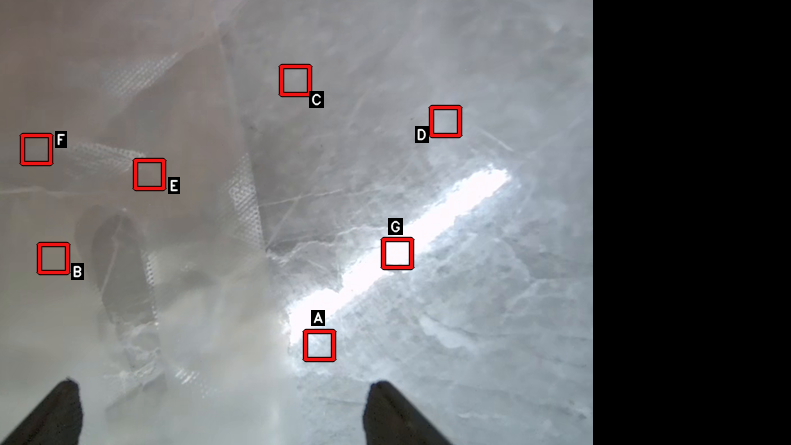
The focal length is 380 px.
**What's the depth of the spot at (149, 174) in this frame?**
roughly 14.7 cm

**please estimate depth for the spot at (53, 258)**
roughly 15.2 cm

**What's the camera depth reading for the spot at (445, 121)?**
roughly 15.2 cm

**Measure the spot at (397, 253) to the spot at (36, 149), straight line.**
roughly 15.5 cm

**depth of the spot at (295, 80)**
roughly 14.3 cm

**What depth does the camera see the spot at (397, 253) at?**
roughly 16.3 cm

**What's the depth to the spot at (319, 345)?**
roughly 17.0 cm

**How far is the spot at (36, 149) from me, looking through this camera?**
roughly 14.1 cm

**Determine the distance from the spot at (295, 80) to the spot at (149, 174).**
roughly 6.8 cm

